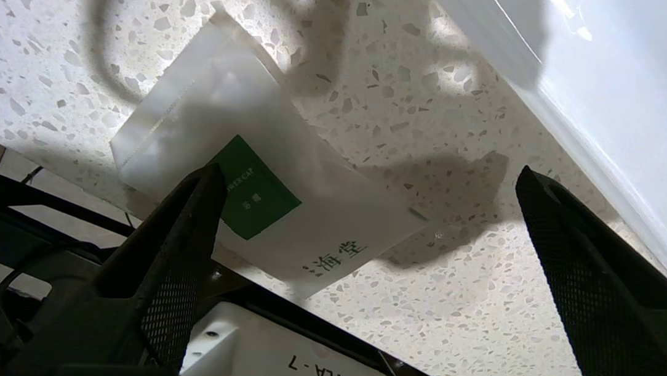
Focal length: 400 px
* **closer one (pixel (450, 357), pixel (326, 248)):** pixel (326, 248)
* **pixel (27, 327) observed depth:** 12.3 inches
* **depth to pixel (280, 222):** 5.2 inches
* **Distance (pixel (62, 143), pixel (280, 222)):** 3.2 inches
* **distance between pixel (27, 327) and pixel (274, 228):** 11.8 inches
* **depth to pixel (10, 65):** 4.8 inches
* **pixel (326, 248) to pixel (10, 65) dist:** 4.4 inches
